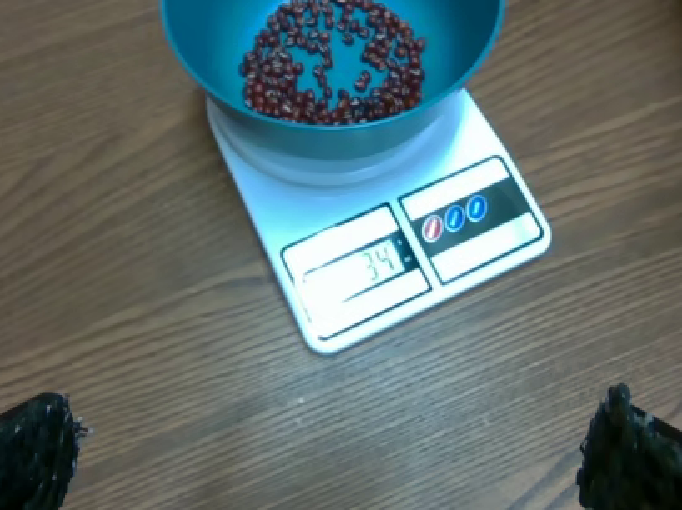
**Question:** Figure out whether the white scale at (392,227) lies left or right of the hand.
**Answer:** right

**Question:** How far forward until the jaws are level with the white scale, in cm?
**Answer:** 20.3 centimeters

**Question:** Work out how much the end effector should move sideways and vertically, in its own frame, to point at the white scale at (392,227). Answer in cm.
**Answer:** 3.0 centimeters to the right / 5.8 centimeters down

